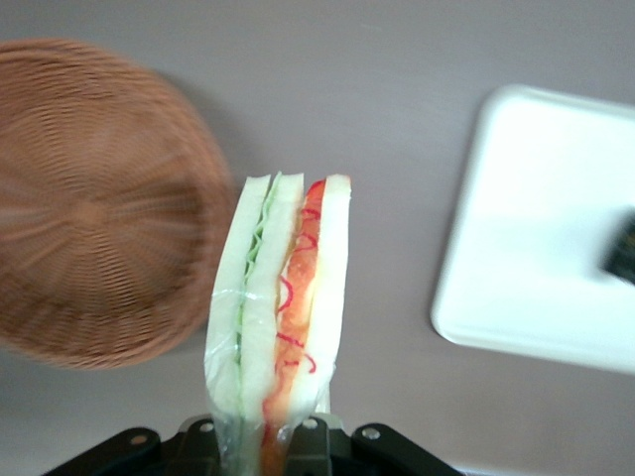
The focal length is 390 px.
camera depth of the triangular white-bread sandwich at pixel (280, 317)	0.118 m
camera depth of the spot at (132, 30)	0.351 m
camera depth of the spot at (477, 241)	0.395 m
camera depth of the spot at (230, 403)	0.111 m
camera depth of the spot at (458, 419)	0.443 m
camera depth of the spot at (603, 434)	0.449 m
